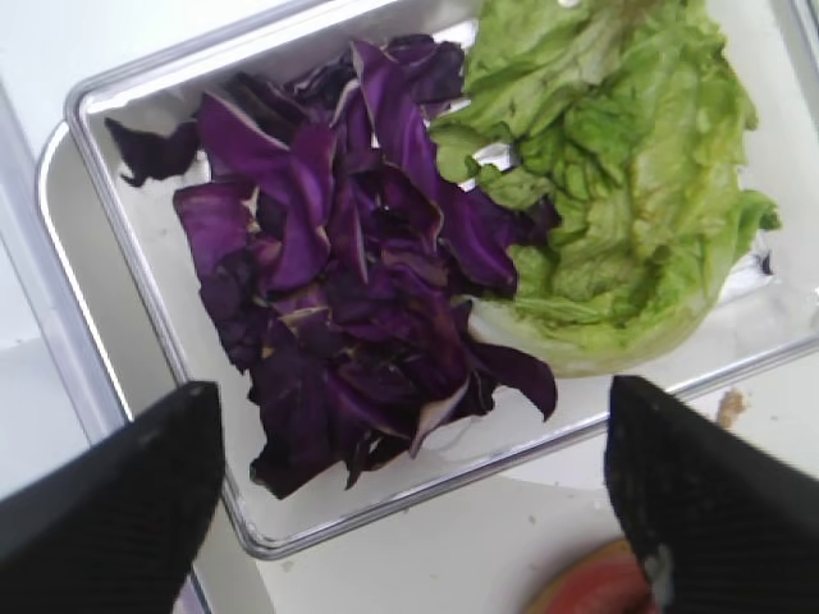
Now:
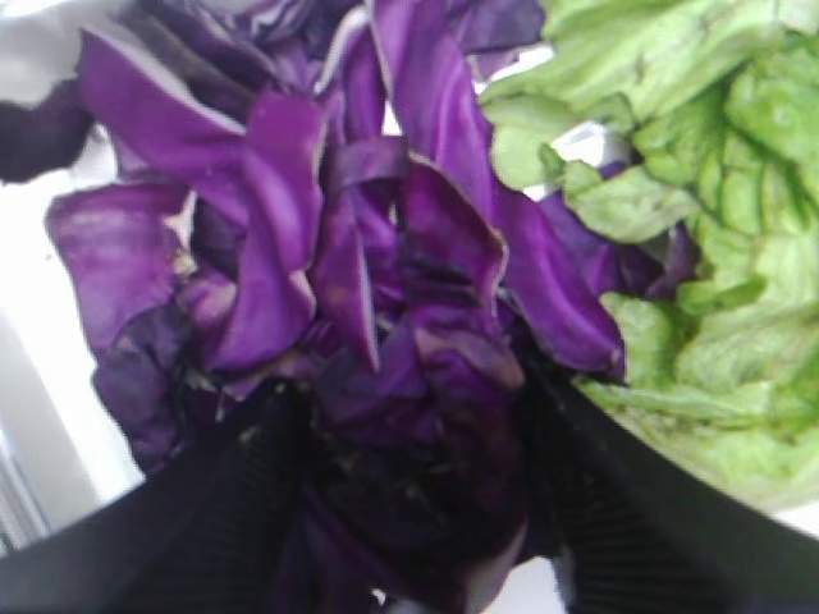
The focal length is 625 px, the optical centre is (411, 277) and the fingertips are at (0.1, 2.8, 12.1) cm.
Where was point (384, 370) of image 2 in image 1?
[370, 283]
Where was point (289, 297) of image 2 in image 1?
[315, 243]
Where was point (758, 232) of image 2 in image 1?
[587, 198]
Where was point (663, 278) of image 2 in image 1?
[535, 228]
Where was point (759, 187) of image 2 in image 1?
[584, 171]
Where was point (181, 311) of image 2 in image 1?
[250, 255]
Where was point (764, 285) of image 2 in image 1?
[589, 226]
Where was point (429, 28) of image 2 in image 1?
[395, 89]
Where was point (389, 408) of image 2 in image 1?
[374, 311]
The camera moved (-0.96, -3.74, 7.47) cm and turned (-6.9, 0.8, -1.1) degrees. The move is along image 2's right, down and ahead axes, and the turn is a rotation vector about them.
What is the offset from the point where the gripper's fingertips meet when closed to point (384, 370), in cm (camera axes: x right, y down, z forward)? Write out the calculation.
Same point in image 1: (370, 283)
Lens distortion: small
With the camera's turn undone = (370, 283) rotated by (6.9, -0.8, 1.1) degrees = (362, 207)
Disparity in y = 207 - 370 = -163 px
Pixels from centre = 207 - 277 = -70 px
Depth = (focal length × move down - pixels from centre × move ahead) / disparity = (625 × (-3.74) - (-70) × 7.47) / (-163) = (-2337.5 - (-522.9)) / (-163) = -1814.6 / (-163) = 11.1 cm
Right of the camera = (x - centre x) × depth / focal length = (384 - 411) × 11.1 / 625 = -0.5 cm
Down from the camera = (y - centre y) × depth / focal length = (370 - 277) × 11.1 / 625 = 1.7 cm
Offset = (right, down, depth) - fingertips = (-0.5, 1.7, 11.1) - (0.1, 2.8, 12.1) = (-0.6, -1.1, -1.0) cm
Would closing now pinch that exact spot? maybe
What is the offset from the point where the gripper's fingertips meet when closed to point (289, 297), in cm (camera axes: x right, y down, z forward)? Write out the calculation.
Same point in image 1: (315, 243)
Lens distortion: small
With the camera's turn undone = (315, 243) rotated by (6.9, -0.8, 1.1) degrees = (306, 165)
Disparity in y = 165 - 297 = -132 px
Pixels from centre = 165 - 277 = -112 px
Depth = (focal length × move down - pixels from centre × move ahead) / disparity = (625 × (-3.74) - (-112) × 7.47) / (-132) = (-2337.5 - (-836.64)) / (-132) = -1500.86 / (-132) = 11.4 cm
Right of the camera = (x - centre x) × depth / focal length = (289 - 411) × 11.4 / 625 = -2.2 cm
Down from the camera = (y - centre y) × depth / focal length = (297 - 277) × 11.4 / 625 = 0.4 cm
Offset = (right, down, depth) - fingertips = (-2.2, 0.4, 11.4) - (0.1, 2.8, 12.1) = (-2.3, -2.4, -0.7) cm
Would closing now pinch that exact spot? no
